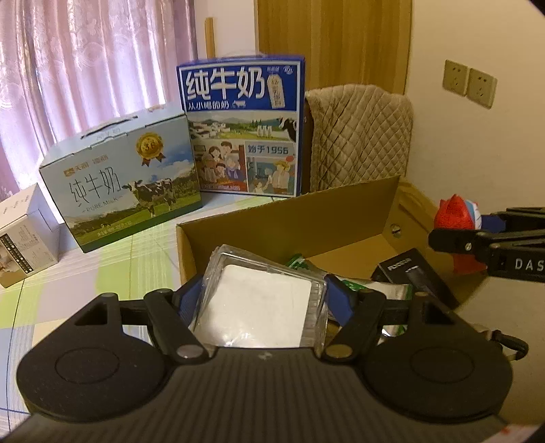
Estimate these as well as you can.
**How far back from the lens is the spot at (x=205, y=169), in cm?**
51 cm or so.

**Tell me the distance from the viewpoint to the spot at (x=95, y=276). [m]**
Maybe 0.37 m.

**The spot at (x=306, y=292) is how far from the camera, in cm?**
Roughly 14 cm.

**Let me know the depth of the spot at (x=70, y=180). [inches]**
I'd say 13 in.

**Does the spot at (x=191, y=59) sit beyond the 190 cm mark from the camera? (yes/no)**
No

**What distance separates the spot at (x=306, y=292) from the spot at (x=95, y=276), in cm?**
Approximately 41 cm.

